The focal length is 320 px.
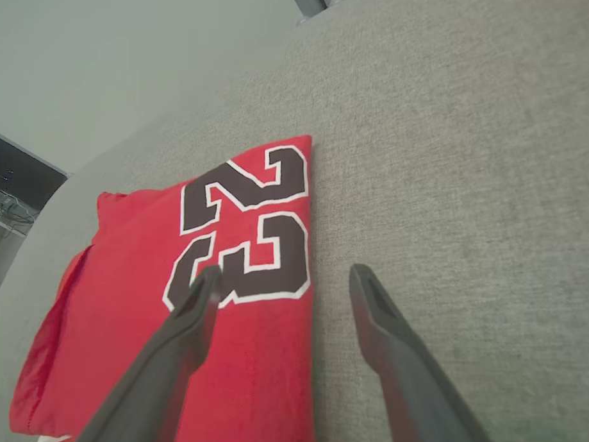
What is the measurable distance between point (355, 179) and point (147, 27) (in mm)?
695

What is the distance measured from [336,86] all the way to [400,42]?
0.045m

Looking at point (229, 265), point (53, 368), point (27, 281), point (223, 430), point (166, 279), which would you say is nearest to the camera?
point (223, 430)

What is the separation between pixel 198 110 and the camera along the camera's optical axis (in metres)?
0.333

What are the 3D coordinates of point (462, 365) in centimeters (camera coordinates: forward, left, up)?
(10.0, -5.4, -4.6)

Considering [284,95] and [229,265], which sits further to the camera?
[284,95]

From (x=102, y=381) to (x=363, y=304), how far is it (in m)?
0.159

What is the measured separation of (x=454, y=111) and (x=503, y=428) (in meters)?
0.126

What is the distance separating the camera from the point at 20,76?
74.4 cm

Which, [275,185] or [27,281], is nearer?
[275,185]

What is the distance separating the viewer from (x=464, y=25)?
18.0 cm

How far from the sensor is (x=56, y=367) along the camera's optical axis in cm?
18.6

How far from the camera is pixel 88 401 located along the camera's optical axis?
0.526 ft

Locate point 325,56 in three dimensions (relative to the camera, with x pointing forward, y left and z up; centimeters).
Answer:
(24.3, -2.3, 12.1)

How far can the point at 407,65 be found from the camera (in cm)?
18.6

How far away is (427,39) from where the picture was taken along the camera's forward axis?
0.189 m

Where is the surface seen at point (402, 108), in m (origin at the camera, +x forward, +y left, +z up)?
(0.168, -0.055, 0.058)

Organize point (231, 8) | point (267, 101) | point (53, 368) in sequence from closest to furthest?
point (53, 368), point (267, 101), point (231, 8)

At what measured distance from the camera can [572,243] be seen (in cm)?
10.0

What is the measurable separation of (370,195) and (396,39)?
0.119m

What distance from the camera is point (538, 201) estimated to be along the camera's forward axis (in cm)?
11.2

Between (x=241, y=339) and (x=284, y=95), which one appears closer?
(x=241, y=339)

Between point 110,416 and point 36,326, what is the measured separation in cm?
33.4
